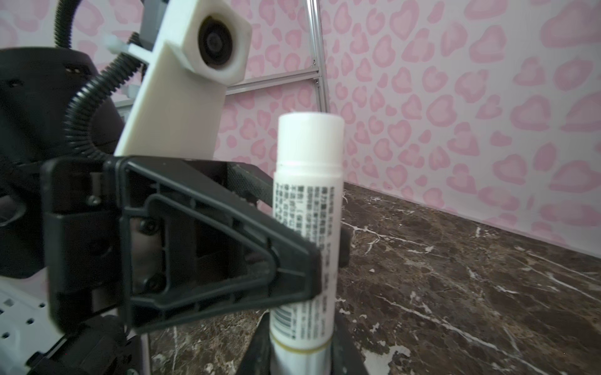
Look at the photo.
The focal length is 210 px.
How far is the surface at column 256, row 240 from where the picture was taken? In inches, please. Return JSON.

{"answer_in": 2.7}

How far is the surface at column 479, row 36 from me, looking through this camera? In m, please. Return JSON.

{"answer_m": 0.439}

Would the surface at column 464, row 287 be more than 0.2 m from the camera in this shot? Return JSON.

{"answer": true}

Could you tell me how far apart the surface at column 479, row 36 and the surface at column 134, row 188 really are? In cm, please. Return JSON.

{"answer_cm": 63.9}

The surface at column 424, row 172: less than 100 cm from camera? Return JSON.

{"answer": true}

